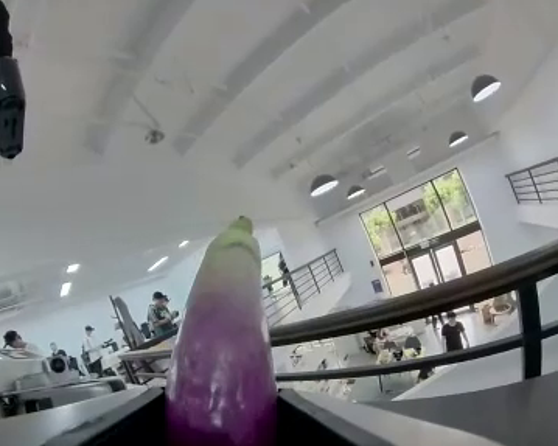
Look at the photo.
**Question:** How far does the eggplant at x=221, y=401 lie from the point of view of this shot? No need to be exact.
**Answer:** Close to 0.07m.

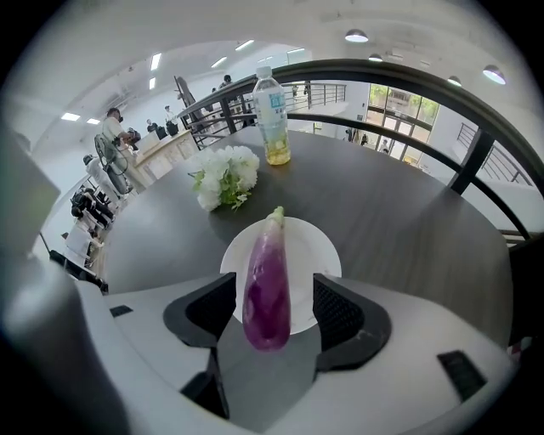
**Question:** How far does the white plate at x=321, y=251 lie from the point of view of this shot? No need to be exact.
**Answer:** Close to 0.17m.

